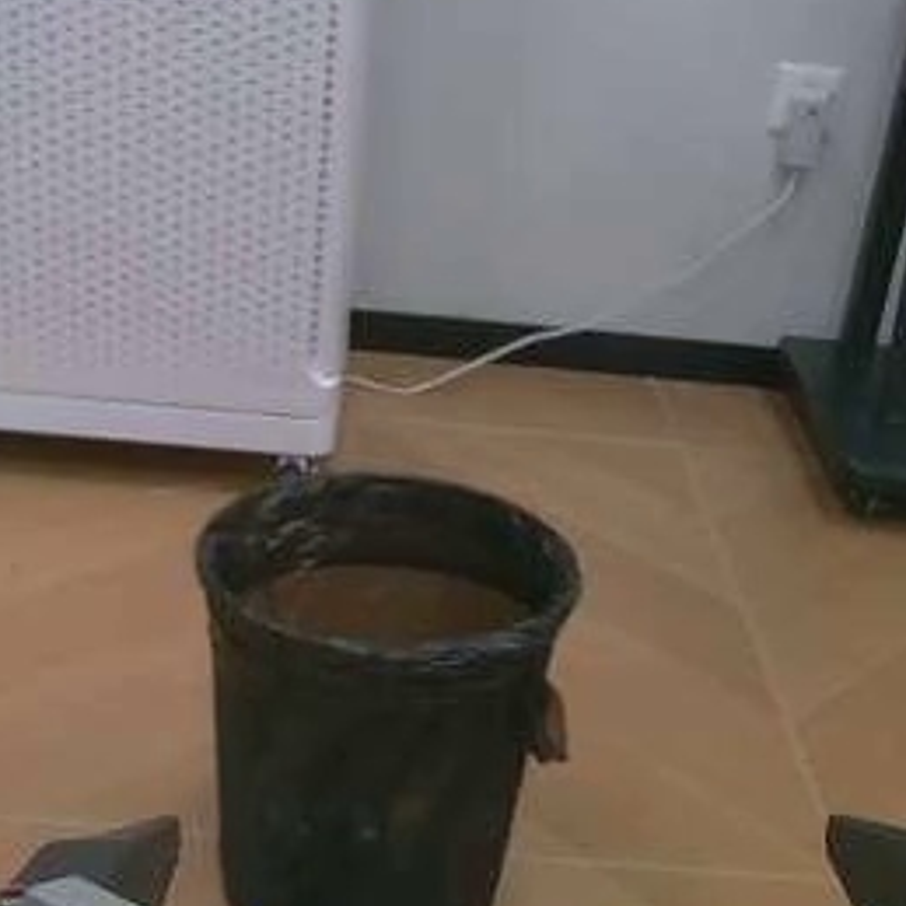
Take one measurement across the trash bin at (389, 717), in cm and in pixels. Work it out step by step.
Actual span ≈ 20.4 cm
Opposite edges: (217, 712), (559, 722)
Span in pixels = √((559 - 217)² + (722 - 712)²) = 342 px
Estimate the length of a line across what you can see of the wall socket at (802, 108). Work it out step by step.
Actual span ≈ 13.4 cm
Opposite edges: (793, 170), (809, 63)
Span in pixels = √((809 - 793)² + (170 - 63)²) = 108 px
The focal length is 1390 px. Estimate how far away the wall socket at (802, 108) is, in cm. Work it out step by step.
Distance = focal length · actual span / span in pixels = 1390 · 13.4 / 108 = 172.5 cm
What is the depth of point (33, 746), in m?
1.073
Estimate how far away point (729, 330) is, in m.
1.927
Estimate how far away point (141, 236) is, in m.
1.355
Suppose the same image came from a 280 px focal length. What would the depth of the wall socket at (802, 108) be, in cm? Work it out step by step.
Distance = focal length · actual span / span in pixels = 280 · 13.4 / 108 = 34.7 cm
